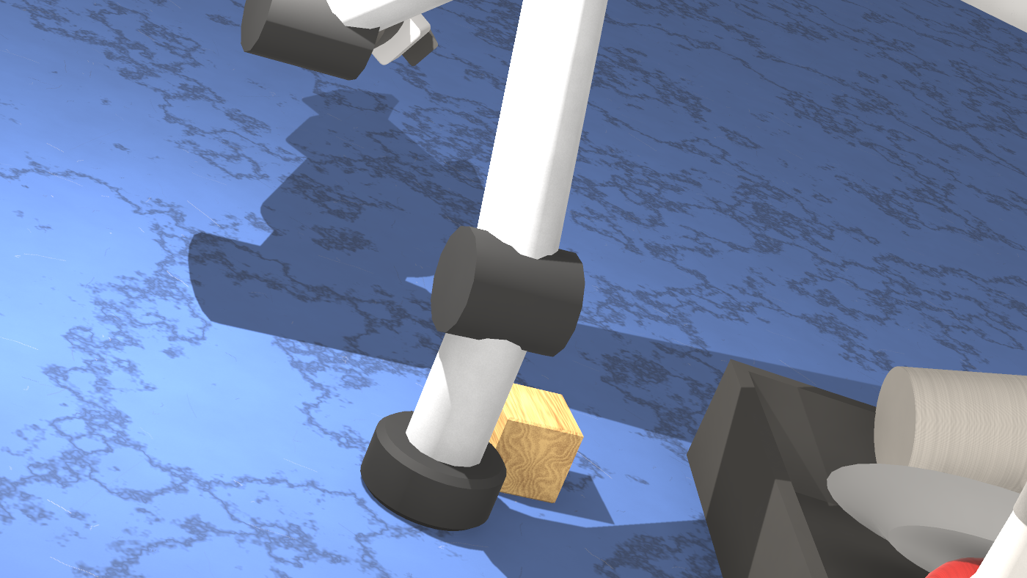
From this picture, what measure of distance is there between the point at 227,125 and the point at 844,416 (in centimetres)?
55.9

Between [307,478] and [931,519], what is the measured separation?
14.17 inches

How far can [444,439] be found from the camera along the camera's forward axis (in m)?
1.163

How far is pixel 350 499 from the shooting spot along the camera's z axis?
116.6 centimetres

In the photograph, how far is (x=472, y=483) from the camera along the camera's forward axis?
3.814 feet

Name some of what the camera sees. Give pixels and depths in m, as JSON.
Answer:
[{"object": "mug", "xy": [954, 424], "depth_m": 1.308}]

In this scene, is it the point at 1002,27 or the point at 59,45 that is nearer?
the point at 59,45

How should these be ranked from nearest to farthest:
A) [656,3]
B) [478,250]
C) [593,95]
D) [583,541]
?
[478,250], [583,541], [593,95], [656,3]

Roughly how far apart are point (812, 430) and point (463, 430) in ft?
1.035

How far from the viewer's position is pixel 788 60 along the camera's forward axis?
2.623 m

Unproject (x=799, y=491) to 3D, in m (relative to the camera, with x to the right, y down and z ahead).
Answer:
(0.192, 0.136, 1.399)

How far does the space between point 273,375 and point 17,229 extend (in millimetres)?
198

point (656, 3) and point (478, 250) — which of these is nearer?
point (478, 250)

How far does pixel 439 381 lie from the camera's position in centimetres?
116.0

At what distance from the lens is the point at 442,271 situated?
45.64 inches

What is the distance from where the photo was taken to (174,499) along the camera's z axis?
1094mm

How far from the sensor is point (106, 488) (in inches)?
42.44

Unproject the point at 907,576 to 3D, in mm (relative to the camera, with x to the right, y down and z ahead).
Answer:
(254, 185, 1343)
